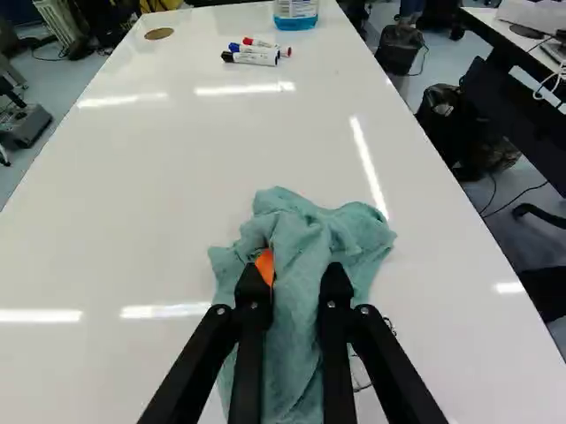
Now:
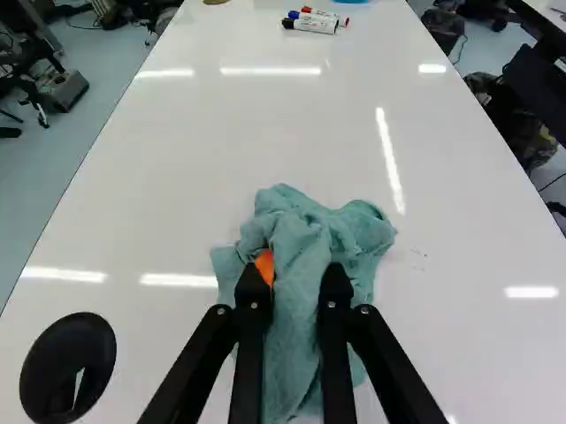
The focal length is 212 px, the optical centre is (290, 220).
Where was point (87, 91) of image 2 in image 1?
[49, 124]
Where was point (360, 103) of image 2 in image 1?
[298, 143]
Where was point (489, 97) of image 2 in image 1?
[451, 107]
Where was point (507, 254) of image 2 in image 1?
[462, 324]
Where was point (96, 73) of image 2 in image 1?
[60, 105]
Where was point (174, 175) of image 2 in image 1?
[76, 252]
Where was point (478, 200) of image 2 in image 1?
[427, 254]
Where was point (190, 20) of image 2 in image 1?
[125, 58]
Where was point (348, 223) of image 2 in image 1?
moved
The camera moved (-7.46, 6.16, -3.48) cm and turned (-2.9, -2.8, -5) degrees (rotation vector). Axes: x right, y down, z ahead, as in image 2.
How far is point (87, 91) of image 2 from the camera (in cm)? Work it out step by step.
Same point in image 1: (49, 124)
Lens distortion: too large to triangulate
Estimated depth ≈ 171.9 cm
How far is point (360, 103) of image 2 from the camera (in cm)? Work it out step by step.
Same point in image 1: (298, 143)
Lens distortion: small
Corrected for the turn = (298, 143) rotated by (2.9, 2.8, 5) degrees = (316, 132)
Shift in x = 316 − 360 = -44 px
Pixels from centre = 316 − 290 = 26 px
Depth = (focal length × move right − pixels from centre × move ahead) / shift = (212 × (-7.46) − 26 × (-3.48)) / (-44) = (-1581.52 − (-90.48)) / (-44) = -1491.04 / (-44) = 33.9 cm
